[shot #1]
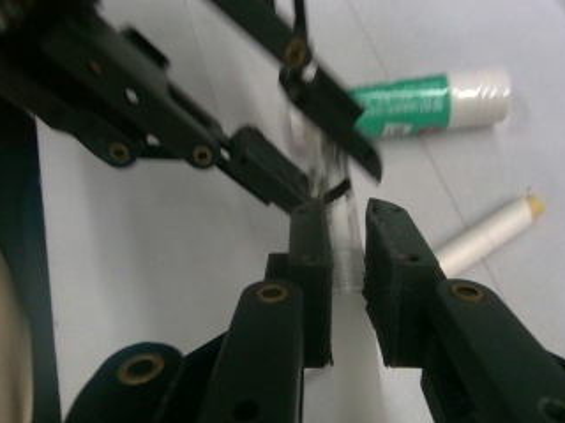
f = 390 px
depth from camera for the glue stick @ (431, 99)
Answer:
162 millimeters.
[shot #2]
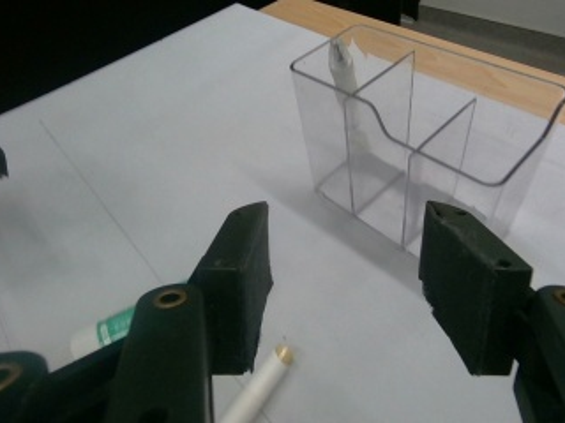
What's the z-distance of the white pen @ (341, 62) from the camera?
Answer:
172 millimeters.
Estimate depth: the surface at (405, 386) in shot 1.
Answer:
152 millimeters.
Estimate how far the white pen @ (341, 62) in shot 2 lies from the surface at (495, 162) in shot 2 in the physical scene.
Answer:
110 millimeters.
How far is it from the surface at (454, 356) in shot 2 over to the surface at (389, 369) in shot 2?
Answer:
35 millimeters.
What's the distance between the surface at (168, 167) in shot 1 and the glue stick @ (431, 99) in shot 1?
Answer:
136 millimeters.
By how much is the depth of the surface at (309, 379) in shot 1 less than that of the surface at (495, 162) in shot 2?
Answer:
50 millimeters.
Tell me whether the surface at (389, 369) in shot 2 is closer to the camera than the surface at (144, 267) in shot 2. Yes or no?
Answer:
Yes.
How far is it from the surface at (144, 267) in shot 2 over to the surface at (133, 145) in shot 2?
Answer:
143 millimeters.
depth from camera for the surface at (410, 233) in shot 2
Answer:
227 millimeters.
